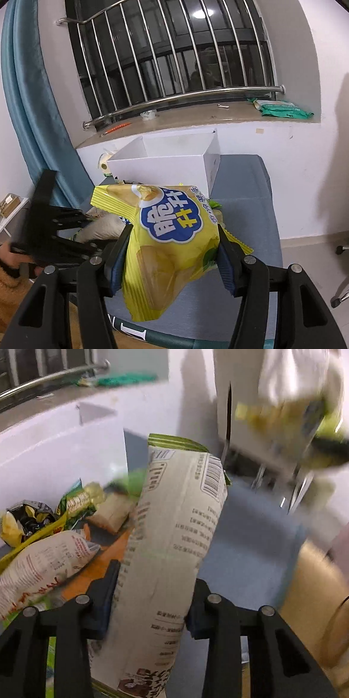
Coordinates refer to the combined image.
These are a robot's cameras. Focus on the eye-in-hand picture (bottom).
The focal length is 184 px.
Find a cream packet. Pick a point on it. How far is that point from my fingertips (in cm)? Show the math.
Where the fingertips would meet: at (148, 564), depth ≈ 13.1 cm
Cream packet: at (170, 543), depth ≈ 7.8 cm
Ahead = object depth − fingertip depth = 7.8 − 13.1 = -5.3 cm
Right of the fingertips ≈ 0.9 cm
Down from the fingertips ≈ -2.3 cm
Distance = √(ahead² + right² + down²) = √((-5.3)² + 0.9² + (-2.3)²) = 5.8 cm
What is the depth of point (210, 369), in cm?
69.4
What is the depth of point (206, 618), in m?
0.069
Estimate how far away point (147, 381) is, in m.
0.586
